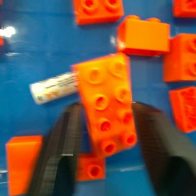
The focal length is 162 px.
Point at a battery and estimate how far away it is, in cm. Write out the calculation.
Pixel: (54, 87)
Edge pixels: (51, 77), (58, 98)
Size in pixels = sqrt((58 - 51)^2 + (98 - 77)^2) = 22 px
True size ≈ 1.6 cm
Depth = focal length * true size / size in pixels = 162 * 1.6 / 22 = 11.8 cm
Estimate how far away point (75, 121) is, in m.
0.08
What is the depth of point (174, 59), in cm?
12.5
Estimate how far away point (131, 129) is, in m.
0.10
